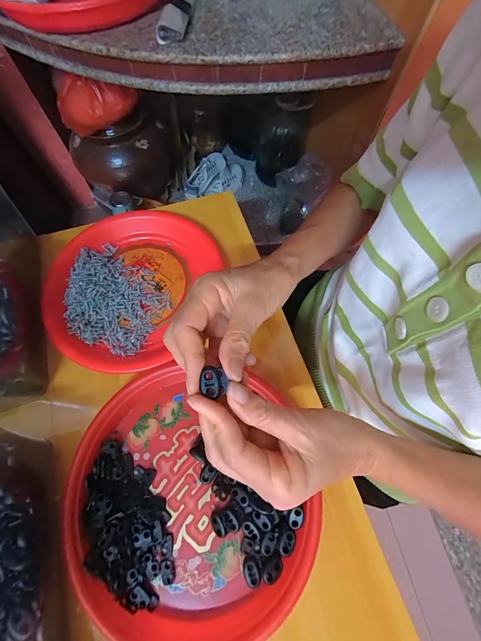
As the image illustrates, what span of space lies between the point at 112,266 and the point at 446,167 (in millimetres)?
376

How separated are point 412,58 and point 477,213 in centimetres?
50.3

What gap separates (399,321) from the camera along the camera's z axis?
0.796ft

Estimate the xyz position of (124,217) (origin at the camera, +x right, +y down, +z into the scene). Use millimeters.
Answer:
(-173, -155, 404)

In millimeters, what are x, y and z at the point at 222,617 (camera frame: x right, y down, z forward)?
(-18, 261, 276)

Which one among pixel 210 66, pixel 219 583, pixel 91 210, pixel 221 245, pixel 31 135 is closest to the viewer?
pixel 219 583

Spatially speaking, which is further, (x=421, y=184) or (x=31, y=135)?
(x=31, y=135)

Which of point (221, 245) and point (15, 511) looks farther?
point (221, 245)

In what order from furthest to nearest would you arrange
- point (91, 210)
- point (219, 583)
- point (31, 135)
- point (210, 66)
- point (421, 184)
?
point (91, 210) → point (31, 135) → point (210, 66) → point (219, 583) → point (421, 184)

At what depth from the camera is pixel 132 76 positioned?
480 mm

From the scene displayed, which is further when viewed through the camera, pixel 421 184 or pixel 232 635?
pixel 232 635

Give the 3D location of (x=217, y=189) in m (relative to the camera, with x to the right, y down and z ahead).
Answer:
(-0.084, -0.459, 0.952)

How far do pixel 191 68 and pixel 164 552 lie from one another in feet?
2.255

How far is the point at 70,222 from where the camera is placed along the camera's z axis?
1038 mm

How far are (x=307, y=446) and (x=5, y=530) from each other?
27.9 centimetres

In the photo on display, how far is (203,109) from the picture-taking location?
35.00 inches

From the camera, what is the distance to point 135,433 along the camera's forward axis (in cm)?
32.6

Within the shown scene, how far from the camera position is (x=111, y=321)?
360 millimetres

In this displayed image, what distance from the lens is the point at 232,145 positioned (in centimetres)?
115.0

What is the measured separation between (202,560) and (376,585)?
0.777 ft

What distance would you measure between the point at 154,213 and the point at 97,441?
305 millimetres

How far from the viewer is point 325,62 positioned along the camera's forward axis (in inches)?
18.23

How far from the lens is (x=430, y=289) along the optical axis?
21.2cm
